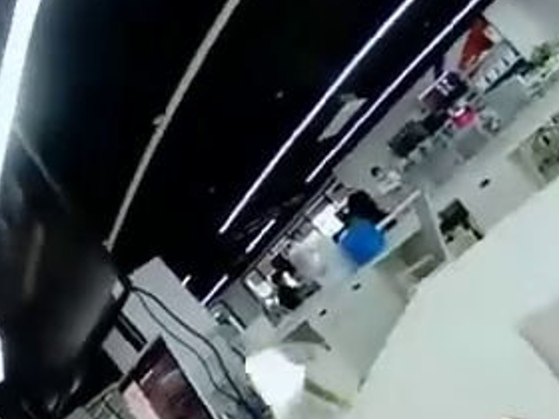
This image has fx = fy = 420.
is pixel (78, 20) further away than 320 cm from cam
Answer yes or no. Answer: No.
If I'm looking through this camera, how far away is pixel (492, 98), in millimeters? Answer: 4309 mm.
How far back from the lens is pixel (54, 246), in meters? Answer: 0.608 m.
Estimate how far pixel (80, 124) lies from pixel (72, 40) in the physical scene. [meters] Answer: 0.718 m.
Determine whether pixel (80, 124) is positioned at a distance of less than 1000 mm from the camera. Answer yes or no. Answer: No.
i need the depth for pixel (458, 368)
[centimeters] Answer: 58.3 cm.
